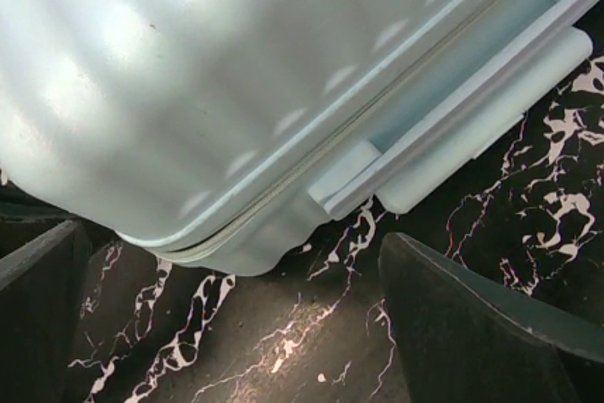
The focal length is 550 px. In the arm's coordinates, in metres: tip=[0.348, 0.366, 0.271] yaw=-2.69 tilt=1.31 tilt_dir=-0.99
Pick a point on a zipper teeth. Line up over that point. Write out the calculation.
Zipper teeth: pixel (207, 245)
Where the gripper would land: (392, 342)
Error right in the picture ≈ -0.068 m
Error up in the picture ≈ 0.039 m
Picture right, in the arm's axes = (cos(yaw), sin(yaw)) = (cos(-2.69), sin(-2.69)) = (-0.900, -0.436)
Picture up, in the arm's axes = (-sin(yaw), cos(yaw)) = (0.436, -0.900)
Move = error right · picture right + error up · picture up = -0.068 · (-0.900, -0.436) + 0.039 · (0.436, -0.900) = (0.078, -0.005) m
New position = tip + move = (0.348, 0.366) + (0.078, -0.005) = (0.426, 0.361) m
Length of the move = √(0.078² + (-0.005)²) = 0.078 m
Lined up to begin with (within 0.02 m)? 0.078 ≥ 0.02, so no
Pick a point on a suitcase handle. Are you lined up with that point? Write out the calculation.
Suitcase handle: pixel (461, 126)
Where the gripper would land: (392, 342)
Error right in the picture ≈ 0.065 m
Error up in the picture ≈ 0.125 m
Picture right, in the arm's axes = (cos(yaw), sin(yaw)) = (cos(-2.69), sin(-2.69)) = (-0.900, -0.436)
Picture up, in the arm's axes = (-sin(yaw), cos(yaw)) = (0.436, -0.900)
Move = error right · picture right + error up · picture up = 0.065 · (-0.900, -0.436) + 0.125 · (0.436, -0.900) = (-0.004, -0.141) m
New position = tip + move = (0.348, 0.366) + (-0.004, -0.141) = (0.344, 0.225) m
Length of the move = √((-0.004)² + (-0.141)²) = 0.141 m
Lined up (within 0.02 m)? 0.141 ≥ 0.02, so no
